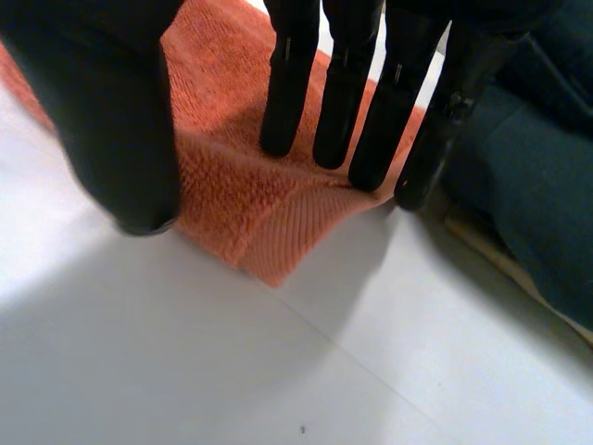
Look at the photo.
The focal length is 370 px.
What's the depth to the spot at <514, 145>?
Answer:
about 0.147m
Estimate how far from the lens the spot at <588, 99> is.
Answer:
about 0.140m
distance from camera to the spot at <525, 145>?
Answer:
about 0.146m
Tell me the distance between the camera and the spot at <551, 164>.
Answer:
about 0.141m
Does the gap between the lens and the spot at <560, 128> exceed 0.062m? Reply YES or NO.
Answer:
YES
